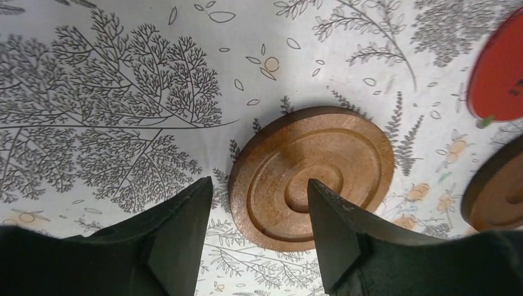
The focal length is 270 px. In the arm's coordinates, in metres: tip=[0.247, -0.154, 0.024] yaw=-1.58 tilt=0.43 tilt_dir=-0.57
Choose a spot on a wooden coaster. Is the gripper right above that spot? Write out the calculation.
Wooden coaster: at (322, 144)
Spot straight below the gripper: (256, 177)
Error right in the image ≈ 0.039 m
Error up in the image ≈ 0.017 m
Image right, in the arm's axes = (cos(yaw), sin(yaw)) = (cos(-1.58), sin(-1.58)) = (-0.009, -1.000)
Image up, in the arm's axes = (-sin(yaw), cos(yaw)) = (1.000, -0.009)
Move = error right × image right + error up × image up = 0.039 × (-0.009, -1.000) + 0.017 × (1.000, -0.009) = (0.017, -0.039) m
Goal = tip + move = (0.247, -0.154) + (0.017, -0.039) = (0.264, -0.193) m
Distance to move = √(0.017² + (-0.039)²) = 0.043 m
Lined up (within 0.02 m)? 0.043 ≥ 0.02, so no
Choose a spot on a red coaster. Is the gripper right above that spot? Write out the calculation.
Red coaster: at (494, 95)
Spot straight below the gripper: (256, 177)
Error right in the image ≈ 0.161 m
Error up in the image ≈ 0.037 m
Image right, in the arm's axes = (cos(yaw), sin(yaw)) = (cos(-1.58), sin(-1.58)) = (-0.009, -1.000)
Image up, in the arm's axes = (-sin(yaw), cos(yaw)) = (1.000, -0.009)
Move = error right × image right + error up × image up = 0.161 × (-0.009, -1.000) + 0.037 × (1.000, -0.009) = (0.036, -0.161) m
Goal = tip + move = (0.247, -0.154) + (0.036, -0.161) = (0.283, -0.315) m
Distance to move = √(0.036² + (-0.161)²) = 0.165 m
Lined up (within 0.02 m)? 0.165 ≥ 0.02, so no
